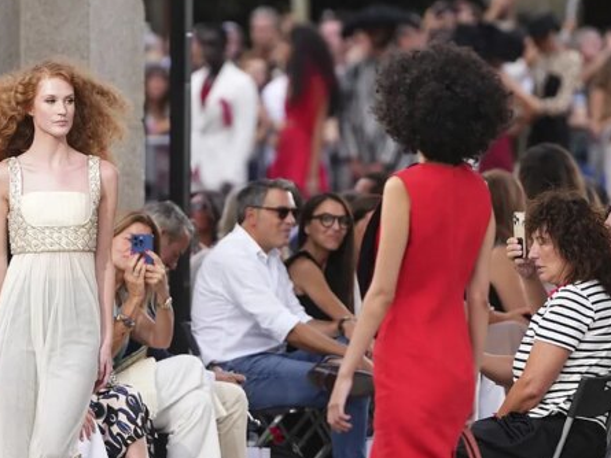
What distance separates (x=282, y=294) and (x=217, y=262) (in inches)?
15.3

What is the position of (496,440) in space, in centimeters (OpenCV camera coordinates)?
(72, 80, 1380)

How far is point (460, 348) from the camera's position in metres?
11.6

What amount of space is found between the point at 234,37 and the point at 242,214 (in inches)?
683

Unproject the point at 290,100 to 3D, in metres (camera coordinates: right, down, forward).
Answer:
(-0.12, -1.01, 28.86)

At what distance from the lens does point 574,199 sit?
560 inches

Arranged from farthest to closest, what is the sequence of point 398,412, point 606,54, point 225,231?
point 606,54
point 225,231
point 398,412

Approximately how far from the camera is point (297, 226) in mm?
20365

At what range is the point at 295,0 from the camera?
53.0 m

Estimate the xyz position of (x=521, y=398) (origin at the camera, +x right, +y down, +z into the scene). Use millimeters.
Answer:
(814, 641, 13855)

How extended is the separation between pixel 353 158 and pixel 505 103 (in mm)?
18683

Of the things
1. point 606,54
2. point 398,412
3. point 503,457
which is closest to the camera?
point 398,412

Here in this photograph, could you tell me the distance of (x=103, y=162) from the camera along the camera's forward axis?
1353 cm

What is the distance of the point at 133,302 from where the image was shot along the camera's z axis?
1586cm

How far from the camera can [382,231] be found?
37.6ft

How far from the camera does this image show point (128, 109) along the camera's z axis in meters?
14.3

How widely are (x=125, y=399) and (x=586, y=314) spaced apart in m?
2.56

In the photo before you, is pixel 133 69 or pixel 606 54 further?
pixel 606 54

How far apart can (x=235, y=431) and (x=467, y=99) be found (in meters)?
5.34

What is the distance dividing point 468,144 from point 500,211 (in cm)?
566

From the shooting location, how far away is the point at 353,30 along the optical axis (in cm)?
3286

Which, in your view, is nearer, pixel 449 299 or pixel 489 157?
pixel 449 299

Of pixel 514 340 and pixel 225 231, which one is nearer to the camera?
pixel 514 340
